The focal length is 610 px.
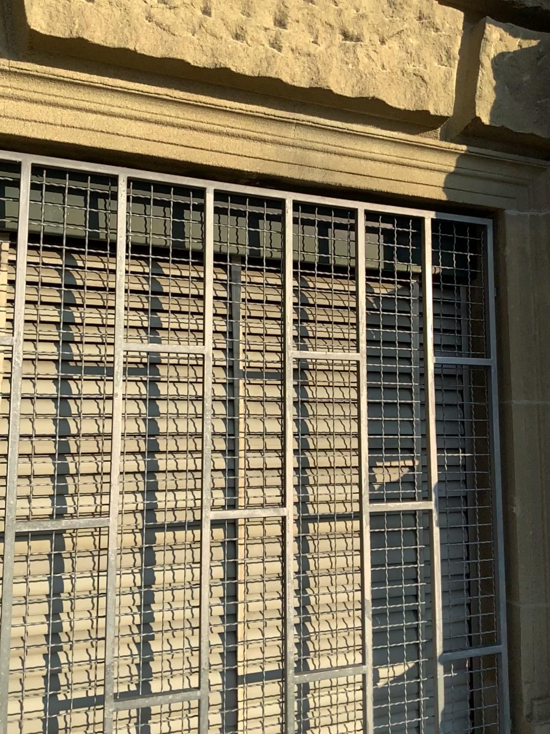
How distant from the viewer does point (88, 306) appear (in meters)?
1.38

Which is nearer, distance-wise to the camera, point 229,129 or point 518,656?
point 229,129

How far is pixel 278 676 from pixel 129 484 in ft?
1.93

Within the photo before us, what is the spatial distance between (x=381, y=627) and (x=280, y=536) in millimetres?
362

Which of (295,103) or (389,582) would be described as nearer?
(295,103)

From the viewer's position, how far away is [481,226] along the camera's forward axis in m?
1.64

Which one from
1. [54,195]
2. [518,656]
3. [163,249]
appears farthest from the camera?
[518,656]

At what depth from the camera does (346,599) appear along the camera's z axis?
146 cm

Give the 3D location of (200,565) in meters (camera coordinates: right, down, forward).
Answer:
(-0.17, 0.48, 1.41)

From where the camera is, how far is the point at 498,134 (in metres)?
1.60

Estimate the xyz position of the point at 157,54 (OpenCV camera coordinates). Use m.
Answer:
(-0.24, -0.63, 1.26)

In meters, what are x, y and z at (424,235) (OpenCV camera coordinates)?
(0.39, -0.32, 1.59)

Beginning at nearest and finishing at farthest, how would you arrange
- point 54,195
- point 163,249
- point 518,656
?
point 54,195
point 163,249
point 518,656

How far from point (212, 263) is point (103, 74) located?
463 millimetres

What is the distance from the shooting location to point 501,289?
163cm

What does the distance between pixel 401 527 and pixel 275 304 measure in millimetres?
676

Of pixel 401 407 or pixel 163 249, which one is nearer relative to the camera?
pixel 163 249

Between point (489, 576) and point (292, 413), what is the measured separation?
2.23ft

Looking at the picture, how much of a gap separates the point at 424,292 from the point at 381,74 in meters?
0.55

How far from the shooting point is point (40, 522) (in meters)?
1.30

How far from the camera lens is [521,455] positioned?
1.54m

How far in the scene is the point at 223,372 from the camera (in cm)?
148

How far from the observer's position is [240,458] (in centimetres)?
147
